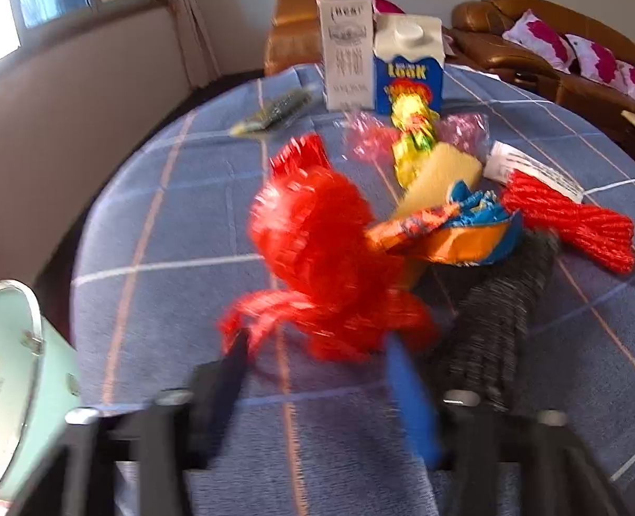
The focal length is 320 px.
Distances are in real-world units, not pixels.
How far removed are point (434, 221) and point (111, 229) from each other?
227mm

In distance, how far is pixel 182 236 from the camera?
0.674 feet

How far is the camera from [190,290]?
0.566 feet

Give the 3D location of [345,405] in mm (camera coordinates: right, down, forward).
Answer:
(11, 61, 124)

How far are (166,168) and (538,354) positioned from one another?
314mm

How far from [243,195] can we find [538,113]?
0.366 m

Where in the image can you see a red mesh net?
(573, 221)

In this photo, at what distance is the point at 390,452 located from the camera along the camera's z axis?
0.105 m

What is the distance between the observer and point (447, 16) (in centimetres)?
182.8

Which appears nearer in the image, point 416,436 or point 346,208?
point 416,436

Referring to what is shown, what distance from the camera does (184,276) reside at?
0.180 metres

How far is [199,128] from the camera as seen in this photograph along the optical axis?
0.322 meters

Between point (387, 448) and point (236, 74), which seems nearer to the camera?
point (387, 448)

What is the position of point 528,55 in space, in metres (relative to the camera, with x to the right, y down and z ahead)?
(1.177, -1.126, 1.246)

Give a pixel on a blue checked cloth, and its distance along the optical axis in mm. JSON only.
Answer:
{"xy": [149, 205], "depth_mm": 231}

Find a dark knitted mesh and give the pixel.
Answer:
[490,326]

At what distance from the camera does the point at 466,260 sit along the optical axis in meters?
0.127

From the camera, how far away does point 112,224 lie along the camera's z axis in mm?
221

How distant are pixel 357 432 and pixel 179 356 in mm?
90

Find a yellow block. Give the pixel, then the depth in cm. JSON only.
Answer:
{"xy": [442, 179], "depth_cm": 16.0}

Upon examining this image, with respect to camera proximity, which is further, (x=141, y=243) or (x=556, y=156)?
(x=556, y=156)
